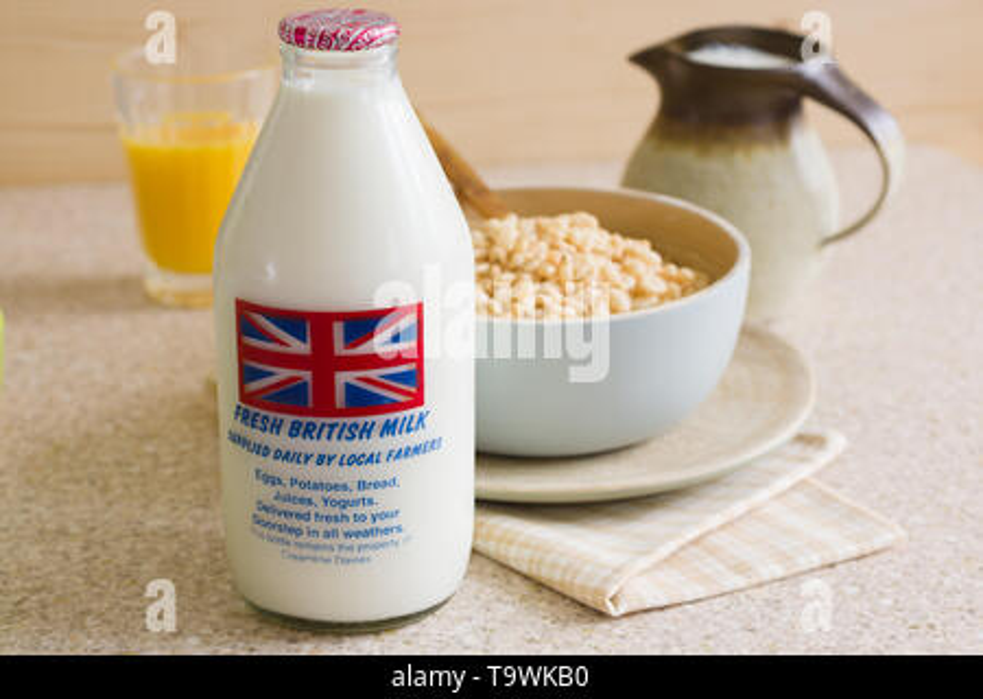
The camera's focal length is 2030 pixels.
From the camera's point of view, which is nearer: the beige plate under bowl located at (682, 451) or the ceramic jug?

The beige plate under bowl

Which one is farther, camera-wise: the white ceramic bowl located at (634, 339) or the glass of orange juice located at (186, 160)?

The glass of orange juice

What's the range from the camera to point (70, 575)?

66.7 cm

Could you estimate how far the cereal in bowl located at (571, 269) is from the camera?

72.4 cm

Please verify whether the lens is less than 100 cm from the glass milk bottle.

Yes

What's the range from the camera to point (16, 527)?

69.6 cm

